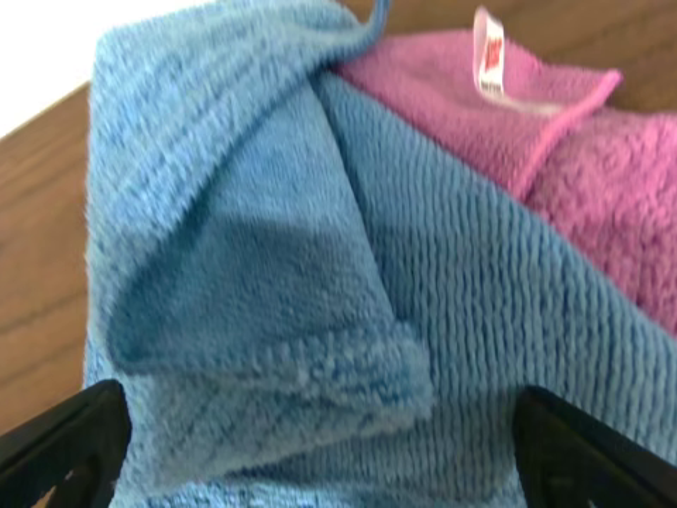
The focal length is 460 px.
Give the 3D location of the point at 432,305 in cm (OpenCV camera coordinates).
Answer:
(2.0, 1.1, 10.0)

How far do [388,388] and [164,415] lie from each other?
51mm

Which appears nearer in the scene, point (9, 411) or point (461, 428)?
point (461, 428)

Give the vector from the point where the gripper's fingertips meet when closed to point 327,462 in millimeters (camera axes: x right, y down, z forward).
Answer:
(2, 14, 11)

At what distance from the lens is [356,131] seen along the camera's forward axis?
11.7 cm

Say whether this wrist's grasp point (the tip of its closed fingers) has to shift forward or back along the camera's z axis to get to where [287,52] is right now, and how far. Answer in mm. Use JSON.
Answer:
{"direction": "forward", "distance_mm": 23}

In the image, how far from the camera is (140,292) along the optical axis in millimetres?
100

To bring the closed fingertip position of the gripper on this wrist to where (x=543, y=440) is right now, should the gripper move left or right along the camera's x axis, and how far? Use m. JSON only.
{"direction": "right", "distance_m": 0.042}

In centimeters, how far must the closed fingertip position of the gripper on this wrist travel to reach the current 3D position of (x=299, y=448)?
1.0

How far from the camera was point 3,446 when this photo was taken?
0.064m

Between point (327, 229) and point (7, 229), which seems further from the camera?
point (7, 229)

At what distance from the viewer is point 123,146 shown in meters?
0.112

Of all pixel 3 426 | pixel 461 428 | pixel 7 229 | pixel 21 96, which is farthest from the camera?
pixel 21 96

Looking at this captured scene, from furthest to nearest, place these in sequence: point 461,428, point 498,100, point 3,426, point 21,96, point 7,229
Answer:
point 21,96, point 7,229, point 3,426, point 498,100, point 461,428

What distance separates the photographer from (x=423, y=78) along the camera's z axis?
0.127 metres

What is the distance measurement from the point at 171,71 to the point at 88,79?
0.496ft

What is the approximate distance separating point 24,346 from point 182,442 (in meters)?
0.131

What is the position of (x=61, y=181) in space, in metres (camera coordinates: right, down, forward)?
(-0.133, -0.035, 0.213)

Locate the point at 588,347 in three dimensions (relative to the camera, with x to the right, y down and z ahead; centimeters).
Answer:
(4.9, 1.8, 9.2)

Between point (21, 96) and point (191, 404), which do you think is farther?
point (21, 96)

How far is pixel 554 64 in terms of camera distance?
16.9 cm

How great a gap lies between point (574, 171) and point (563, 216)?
0.033 feet

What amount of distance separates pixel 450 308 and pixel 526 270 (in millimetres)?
17

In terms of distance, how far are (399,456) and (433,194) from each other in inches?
2.33

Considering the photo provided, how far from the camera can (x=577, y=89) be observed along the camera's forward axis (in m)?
0.132

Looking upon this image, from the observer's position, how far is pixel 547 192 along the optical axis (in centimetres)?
9.9

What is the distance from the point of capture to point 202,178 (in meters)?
0.105
